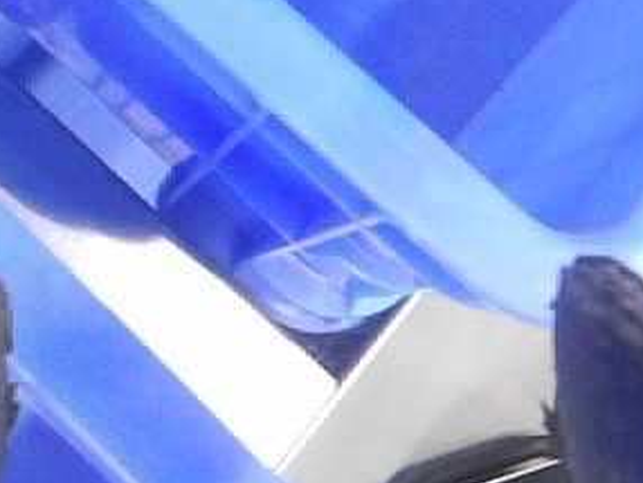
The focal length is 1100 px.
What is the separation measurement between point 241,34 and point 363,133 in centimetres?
2.6

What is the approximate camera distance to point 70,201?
320 mm

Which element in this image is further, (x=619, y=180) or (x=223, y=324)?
(x=223, y=324)

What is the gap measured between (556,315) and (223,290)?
0.222m

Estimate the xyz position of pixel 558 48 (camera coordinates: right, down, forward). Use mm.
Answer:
(73, -60, 341)

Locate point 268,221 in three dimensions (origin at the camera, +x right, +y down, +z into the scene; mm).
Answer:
(-13, -5, 264)

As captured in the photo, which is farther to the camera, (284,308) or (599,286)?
(284,308)

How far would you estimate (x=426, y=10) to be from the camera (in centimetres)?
36.1

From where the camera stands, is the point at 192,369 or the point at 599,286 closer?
the point at 599,286

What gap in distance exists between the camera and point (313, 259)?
27.6 centimetres

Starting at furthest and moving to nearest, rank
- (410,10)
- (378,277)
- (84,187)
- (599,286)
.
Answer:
(410,10)
(84,187)
(378,277)
(599,286)

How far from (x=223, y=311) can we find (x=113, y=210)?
0.146ft

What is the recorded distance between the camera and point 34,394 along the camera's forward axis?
17.3cm

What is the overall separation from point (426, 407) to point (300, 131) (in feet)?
3.491

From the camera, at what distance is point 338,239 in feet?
0.790

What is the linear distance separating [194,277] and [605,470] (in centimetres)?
23.2

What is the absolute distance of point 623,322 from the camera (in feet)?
0.331

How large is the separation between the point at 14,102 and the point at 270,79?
16.2 centimetres

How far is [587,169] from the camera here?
0.224m

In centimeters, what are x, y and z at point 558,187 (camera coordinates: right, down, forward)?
(4.8, -1.1, 22.9)

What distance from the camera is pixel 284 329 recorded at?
338 millimetres

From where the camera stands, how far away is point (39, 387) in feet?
0.564

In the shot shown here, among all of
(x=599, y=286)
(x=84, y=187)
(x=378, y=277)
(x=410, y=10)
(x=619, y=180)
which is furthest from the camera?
(x=410, y=10)
